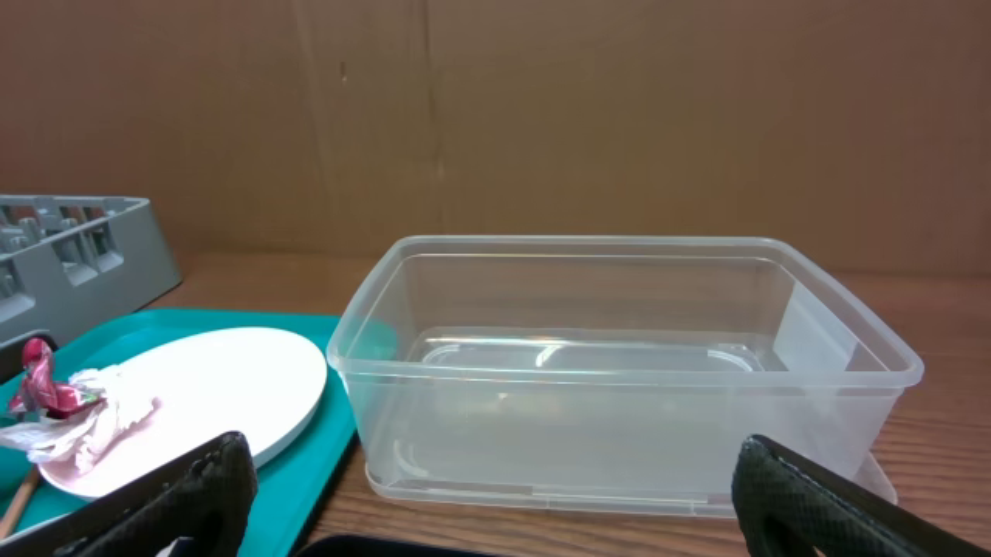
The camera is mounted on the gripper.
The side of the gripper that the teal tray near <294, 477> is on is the left.
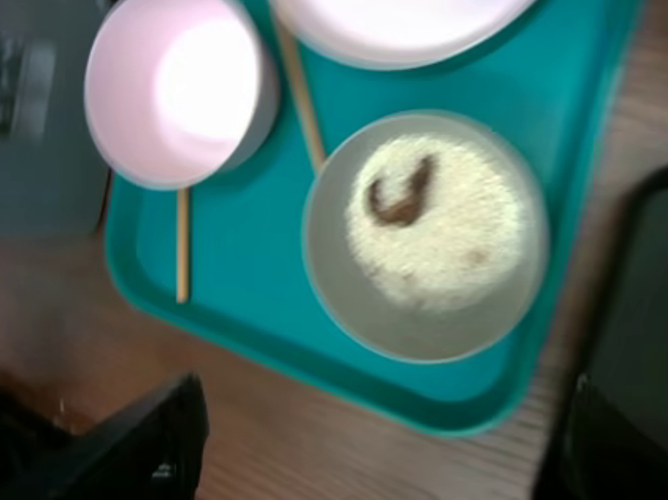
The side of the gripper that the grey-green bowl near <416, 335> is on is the right.
